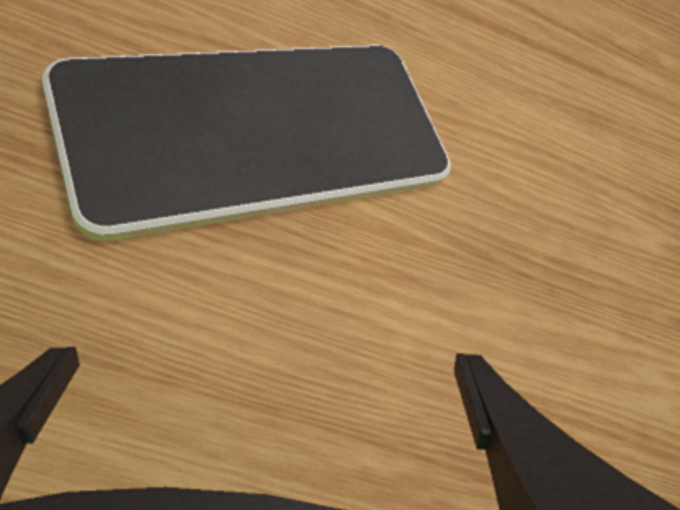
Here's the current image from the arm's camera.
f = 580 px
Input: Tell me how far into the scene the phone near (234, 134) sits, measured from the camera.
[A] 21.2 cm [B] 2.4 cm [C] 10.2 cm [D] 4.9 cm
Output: A
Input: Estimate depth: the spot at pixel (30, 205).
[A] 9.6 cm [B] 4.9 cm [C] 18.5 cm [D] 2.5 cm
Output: C
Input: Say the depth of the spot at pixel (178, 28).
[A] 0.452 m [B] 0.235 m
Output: B
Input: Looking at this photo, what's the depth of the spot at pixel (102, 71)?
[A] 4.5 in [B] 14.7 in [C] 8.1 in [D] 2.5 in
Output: C
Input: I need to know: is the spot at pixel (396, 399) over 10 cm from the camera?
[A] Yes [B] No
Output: A
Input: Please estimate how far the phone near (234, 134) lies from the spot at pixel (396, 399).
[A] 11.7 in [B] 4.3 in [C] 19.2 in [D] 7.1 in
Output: B
